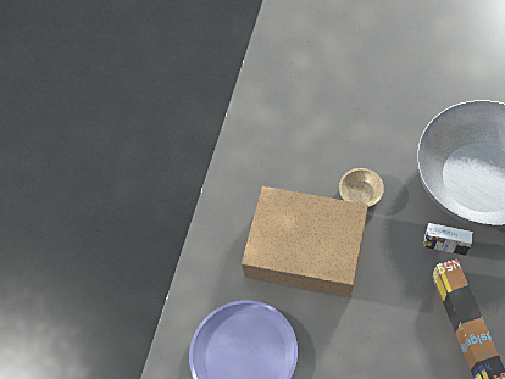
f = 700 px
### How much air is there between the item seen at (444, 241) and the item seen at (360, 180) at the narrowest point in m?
0.084 m.

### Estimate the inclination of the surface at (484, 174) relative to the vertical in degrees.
90 degrees.

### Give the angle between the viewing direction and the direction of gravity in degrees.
28 degrees.

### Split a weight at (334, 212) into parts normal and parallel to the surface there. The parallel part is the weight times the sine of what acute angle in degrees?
0 degrees.

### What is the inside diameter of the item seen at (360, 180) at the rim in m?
0.061 m.

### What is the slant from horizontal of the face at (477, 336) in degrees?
0 degrees.

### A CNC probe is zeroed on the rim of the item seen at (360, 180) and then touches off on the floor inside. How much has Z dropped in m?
0.016 m.

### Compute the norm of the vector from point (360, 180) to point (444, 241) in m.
0.168 m.

